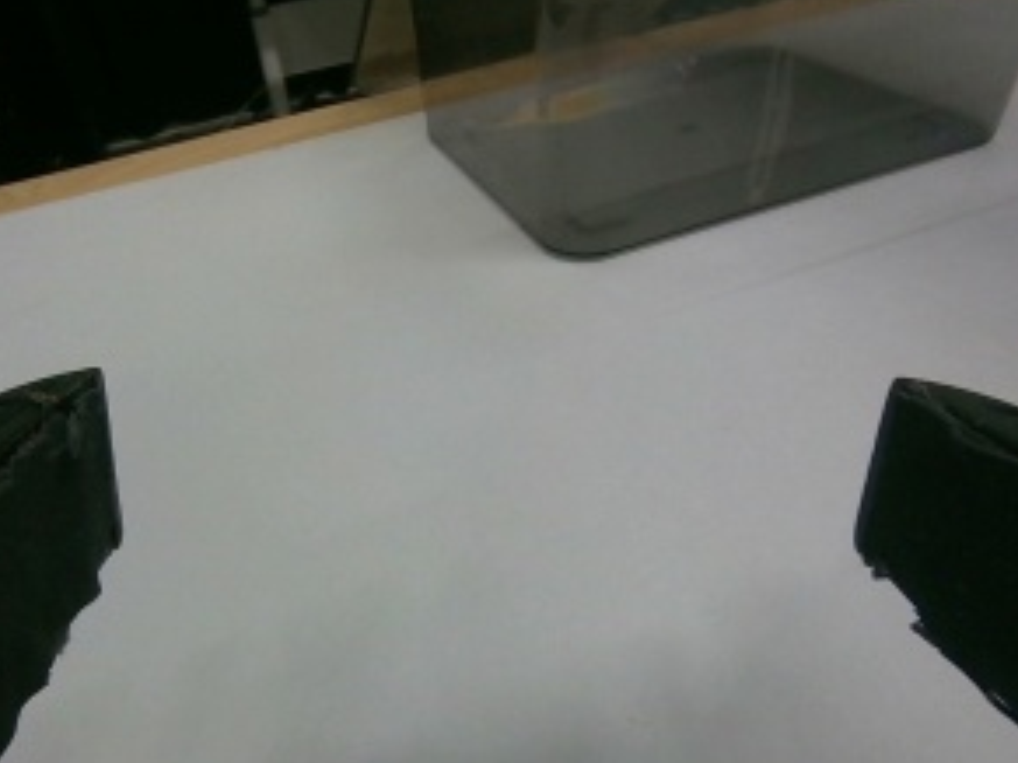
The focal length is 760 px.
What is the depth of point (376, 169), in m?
0.384
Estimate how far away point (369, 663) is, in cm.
17.9
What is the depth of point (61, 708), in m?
0.179
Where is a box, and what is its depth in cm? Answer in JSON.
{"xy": [666, 89], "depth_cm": 26.4}
